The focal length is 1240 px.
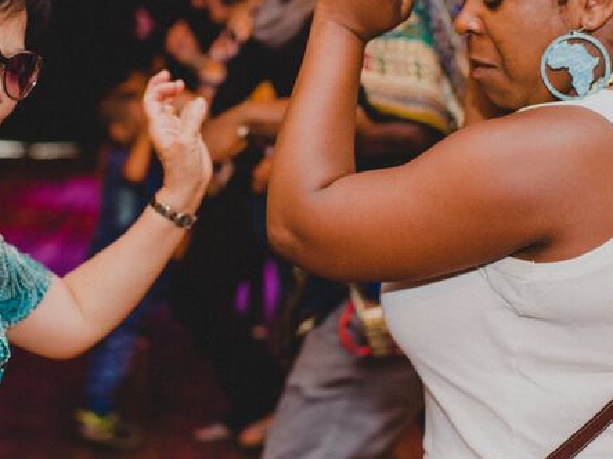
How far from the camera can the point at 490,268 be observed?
1.46 metres

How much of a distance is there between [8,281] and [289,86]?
1.46 meters

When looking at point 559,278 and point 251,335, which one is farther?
point 251,335

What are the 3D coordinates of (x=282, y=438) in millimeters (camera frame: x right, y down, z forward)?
(-57, 501, 2981)

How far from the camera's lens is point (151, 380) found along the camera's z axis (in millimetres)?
5986

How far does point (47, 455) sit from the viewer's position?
189 inches

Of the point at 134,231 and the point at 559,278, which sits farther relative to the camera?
the point at 134,231

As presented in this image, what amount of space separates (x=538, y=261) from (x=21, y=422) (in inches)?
161

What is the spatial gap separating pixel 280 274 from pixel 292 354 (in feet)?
1.66

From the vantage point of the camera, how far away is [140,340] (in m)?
6.58

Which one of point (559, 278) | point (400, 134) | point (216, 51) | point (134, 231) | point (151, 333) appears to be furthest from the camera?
point (151, 333)

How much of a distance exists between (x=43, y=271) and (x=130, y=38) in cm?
375

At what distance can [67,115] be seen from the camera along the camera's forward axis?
15.5 m

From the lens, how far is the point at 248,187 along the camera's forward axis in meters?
3.97

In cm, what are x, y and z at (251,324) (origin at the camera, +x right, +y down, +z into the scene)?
(-22, 37, 489)

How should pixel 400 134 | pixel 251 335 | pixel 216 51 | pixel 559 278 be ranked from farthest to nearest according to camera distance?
pixel 251 335 > pixel 216 51 > pixel 400 134 > pixel 559 278

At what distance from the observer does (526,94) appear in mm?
1547

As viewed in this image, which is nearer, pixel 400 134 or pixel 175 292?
pixel 400 134

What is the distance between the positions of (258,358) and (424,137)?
2.29 meters

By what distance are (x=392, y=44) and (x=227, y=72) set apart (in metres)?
0.72

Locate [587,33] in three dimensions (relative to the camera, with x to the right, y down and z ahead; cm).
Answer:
(33, -23, 150)

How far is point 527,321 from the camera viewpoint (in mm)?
1451

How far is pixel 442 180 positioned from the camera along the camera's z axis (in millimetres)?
1367
